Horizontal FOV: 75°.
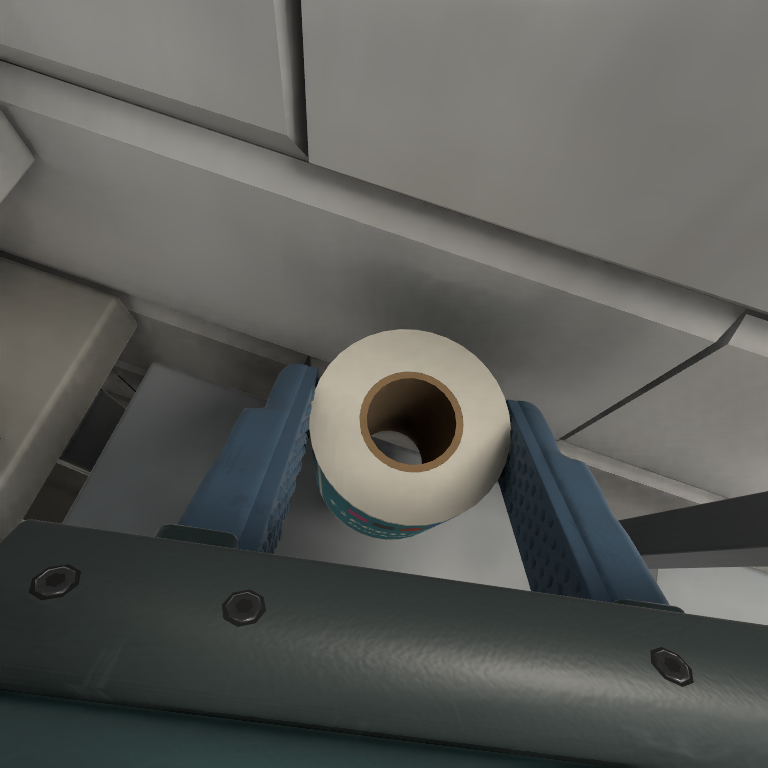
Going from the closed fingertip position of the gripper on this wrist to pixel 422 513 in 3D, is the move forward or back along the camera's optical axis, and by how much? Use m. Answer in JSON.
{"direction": "back", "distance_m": 0.024}

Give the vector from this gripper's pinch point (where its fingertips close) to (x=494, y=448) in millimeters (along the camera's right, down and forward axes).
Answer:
(23, 9, -16)

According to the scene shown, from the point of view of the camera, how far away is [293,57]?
105mm

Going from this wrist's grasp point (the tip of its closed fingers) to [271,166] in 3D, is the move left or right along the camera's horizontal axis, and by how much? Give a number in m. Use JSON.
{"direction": "left", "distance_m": 0.038}

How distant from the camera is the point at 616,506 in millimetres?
299

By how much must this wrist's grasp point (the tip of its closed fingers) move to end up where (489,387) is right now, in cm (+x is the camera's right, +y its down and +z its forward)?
(2.3, -0.7, -0.9)

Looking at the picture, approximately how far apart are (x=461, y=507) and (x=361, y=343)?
0.175 ft

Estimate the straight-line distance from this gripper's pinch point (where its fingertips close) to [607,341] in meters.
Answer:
0.066

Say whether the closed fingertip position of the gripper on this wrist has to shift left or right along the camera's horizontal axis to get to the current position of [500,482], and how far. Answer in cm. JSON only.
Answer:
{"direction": "right", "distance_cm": 2.6}

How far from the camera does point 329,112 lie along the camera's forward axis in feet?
0.361

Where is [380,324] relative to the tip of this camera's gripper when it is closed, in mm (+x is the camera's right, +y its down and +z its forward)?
(-8, -31, 37)

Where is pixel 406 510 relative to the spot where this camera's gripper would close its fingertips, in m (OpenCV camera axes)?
(-0.001, 0.024, -0.024)

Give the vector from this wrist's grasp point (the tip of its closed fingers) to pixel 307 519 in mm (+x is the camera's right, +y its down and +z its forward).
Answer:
(-40, 51, 64)

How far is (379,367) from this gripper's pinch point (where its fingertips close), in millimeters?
19

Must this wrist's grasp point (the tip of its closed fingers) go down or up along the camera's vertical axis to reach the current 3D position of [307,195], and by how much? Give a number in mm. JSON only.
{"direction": "up", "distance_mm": 61}

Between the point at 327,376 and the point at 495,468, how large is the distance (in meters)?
0.052

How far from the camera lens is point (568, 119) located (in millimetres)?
94

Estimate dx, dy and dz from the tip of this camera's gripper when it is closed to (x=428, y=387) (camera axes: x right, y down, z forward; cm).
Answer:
(0.6, -0.7, -0.8)

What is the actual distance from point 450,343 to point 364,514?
5.5cm

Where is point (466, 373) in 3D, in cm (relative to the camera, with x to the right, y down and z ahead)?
(2.4, -0.3, 14.4)
